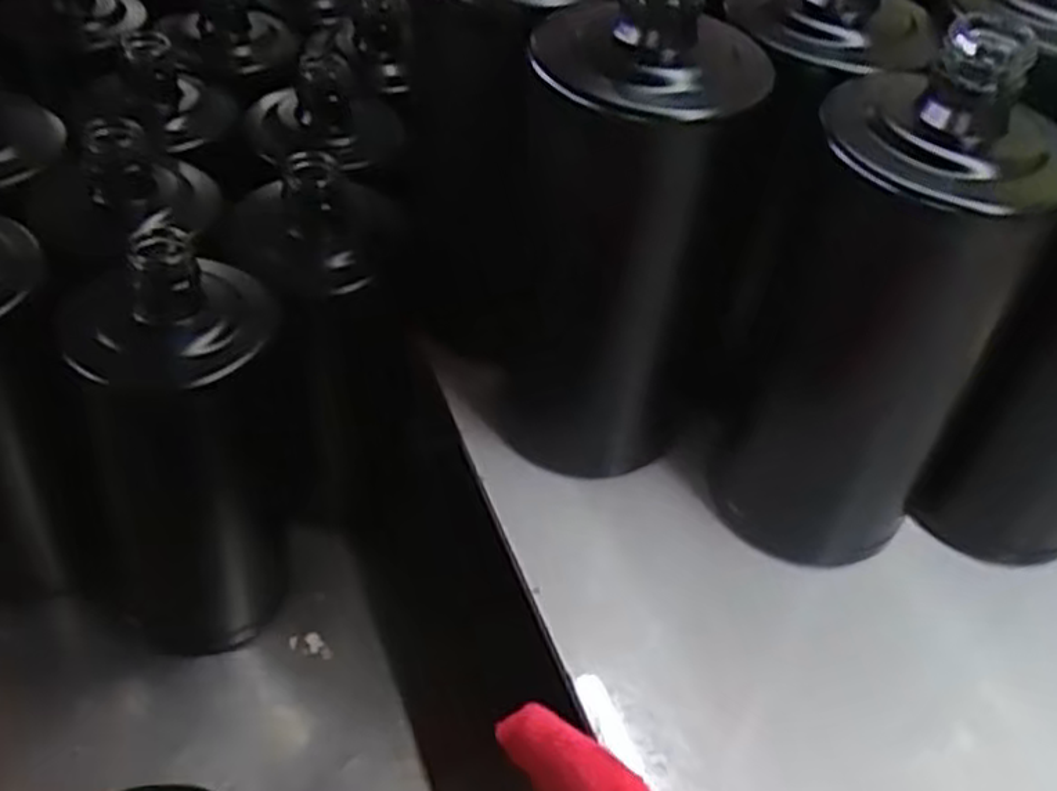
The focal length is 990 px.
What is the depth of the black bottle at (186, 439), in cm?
42.3
